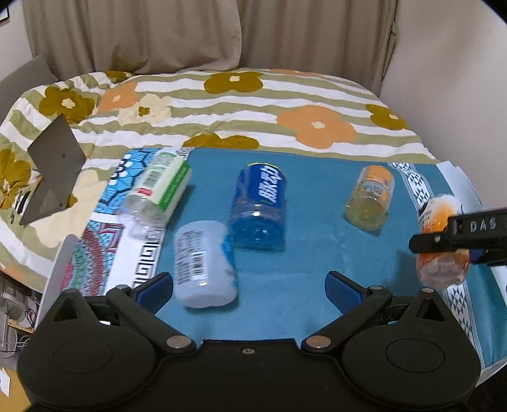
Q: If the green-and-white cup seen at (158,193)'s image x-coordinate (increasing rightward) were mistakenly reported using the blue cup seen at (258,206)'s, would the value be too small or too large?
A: Too large.
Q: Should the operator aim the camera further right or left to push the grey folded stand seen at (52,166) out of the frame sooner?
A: Right.
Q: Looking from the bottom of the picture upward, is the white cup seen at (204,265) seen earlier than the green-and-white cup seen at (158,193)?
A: Yes.
